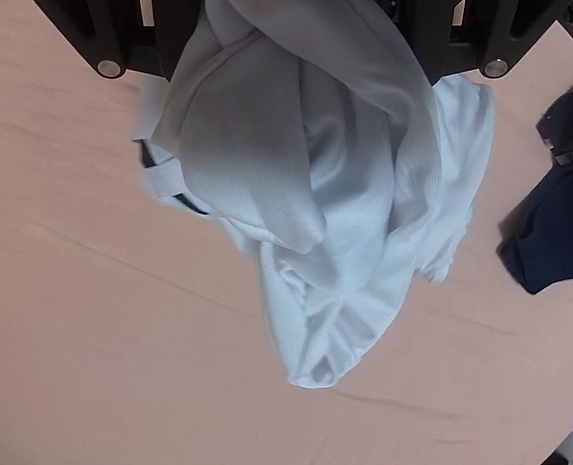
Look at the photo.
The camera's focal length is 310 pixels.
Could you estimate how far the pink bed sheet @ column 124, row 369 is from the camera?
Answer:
237 millimeters
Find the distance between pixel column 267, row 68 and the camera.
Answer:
65 millimeters
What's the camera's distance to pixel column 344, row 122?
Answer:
71 millimeters
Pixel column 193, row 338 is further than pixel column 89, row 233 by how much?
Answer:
31 millimeters
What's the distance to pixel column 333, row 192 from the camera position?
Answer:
74 millimeters
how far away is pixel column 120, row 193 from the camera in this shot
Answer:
191 millimeters
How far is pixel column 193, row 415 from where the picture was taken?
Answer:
257 millimeters
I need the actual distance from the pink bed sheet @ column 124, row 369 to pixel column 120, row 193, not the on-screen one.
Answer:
162 millimeters
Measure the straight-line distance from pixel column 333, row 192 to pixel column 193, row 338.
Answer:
199 millimeters
